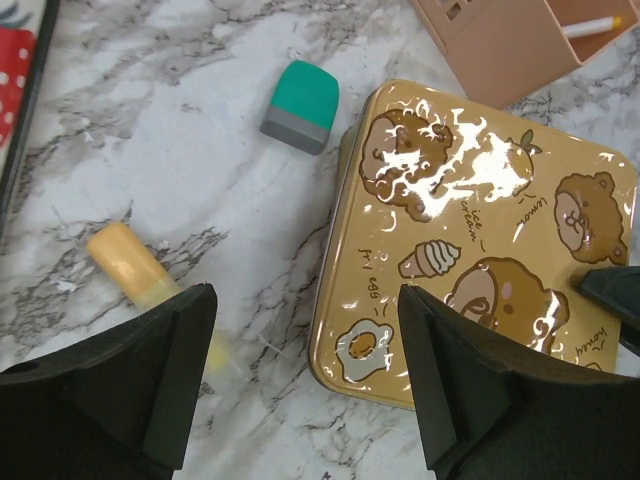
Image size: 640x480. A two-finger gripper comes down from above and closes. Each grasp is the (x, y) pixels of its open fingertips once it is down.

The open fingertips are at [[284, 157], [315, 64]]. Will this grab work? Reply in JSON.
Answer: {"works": true}

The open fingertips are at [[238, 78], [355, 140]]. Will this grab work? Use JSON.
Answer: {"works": true}

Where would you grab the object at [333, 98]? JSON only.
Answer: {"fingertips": [[256, 88], [341, 128]]}

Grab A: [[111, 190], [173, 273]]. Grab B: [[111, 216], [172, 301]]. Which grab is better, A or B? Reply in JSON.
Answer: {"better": "B", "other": "finger_hits_object"}

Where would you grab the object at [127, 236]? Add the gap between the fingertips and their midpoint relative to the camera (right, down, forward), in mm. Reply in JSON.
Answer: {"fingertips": [[96, 292], [166, 240]], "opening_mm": 46, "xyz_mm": [-109, 12, 222]}

